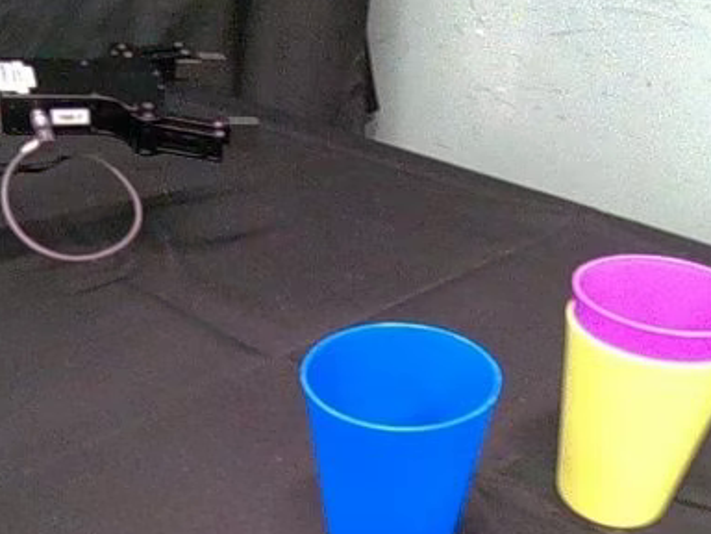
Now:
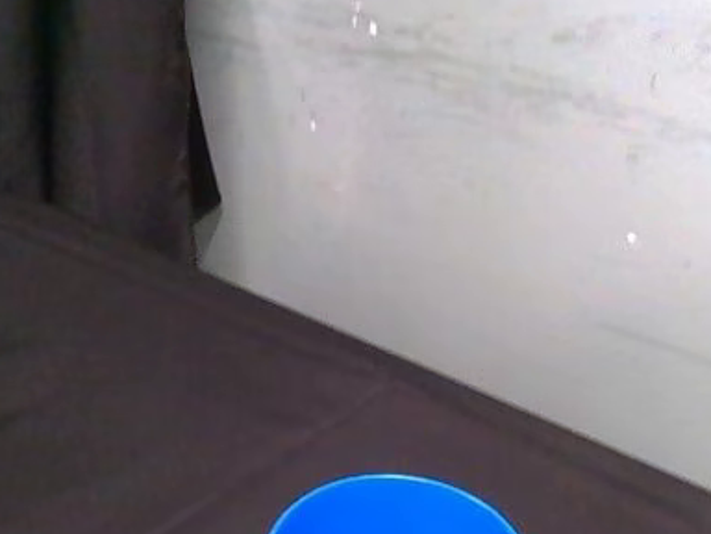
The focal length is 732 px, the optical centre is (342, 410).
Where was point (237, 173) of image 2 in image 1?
[400, 83]
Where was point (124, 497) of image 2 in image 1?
[372, 278]
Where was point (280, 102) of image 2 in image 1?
[448, 11]
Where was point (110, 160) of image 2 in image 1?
[293, 64]
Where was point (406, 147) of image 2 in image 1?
[572, 45]
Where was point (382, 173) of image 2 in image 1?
[546, 72]
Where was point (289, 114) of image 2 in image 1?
[457, 21]
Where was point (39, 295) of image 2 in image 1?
[259, 157]
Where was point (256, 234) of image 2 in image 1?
[413, 142]
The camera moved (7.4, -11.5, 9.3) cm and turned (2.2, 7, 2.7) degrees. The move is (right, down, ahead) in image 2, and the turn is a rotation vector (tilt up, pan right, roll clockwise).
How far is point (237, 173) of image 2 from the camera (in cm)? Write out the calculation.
Match in image 1: (400, 83)
Lens distortion: small
With the camera's turn undone = (400, 83) rotated by (-2.2, -7, -2.7) degrees = (296, 116)
Shift in x = 296 - 237 = 59 px
Pixels from centre = 296 - 342 = -46 px
Depth = (focal length · move right - pixels from centre · move ahead) / shift = (732 · 7.4 - (-46) · 9.3) / 59 = (5416.8 - (-427.8)) / 59 = 5844.6 / 59 = 99.1 cm
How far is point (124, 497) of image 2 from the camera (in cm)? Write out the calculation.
Match in image 1: (372, 278)
Lens distortion: small
With the camera's turn undone = (372, 278) rotated by (-2.2, -7, -2.7) degrees = (277, 307)
Shift in y = 307 - 497 = -190 px
Pixels from centre = 307 - 410 = -103 px
Depth = (focal length · move down - pixels from centre · move ahead) / shift = (732 · (-11.5) - (-103) · 9.3) / (-190) = (-8418 - (-957.9)) / (-190) = -7460.1 / (-190) = 39.3 cm
